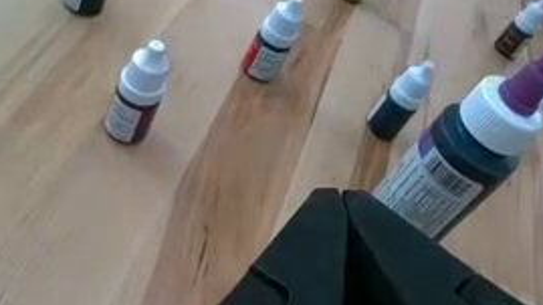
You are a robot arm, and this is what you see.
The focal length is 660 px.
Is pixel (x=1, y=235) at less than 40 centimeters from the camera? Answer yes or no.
yes
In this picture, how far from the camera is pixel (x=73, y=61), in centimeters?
28.9 centimeters
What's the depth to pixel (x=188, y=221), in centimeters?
26.0 centimeters
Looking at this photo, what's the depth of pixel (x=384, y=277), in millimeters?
76 millimeters
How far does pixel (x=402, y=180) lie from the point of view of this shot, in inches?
10.2 inches
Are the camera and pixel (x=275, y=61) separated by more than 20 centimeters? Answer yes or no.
yes
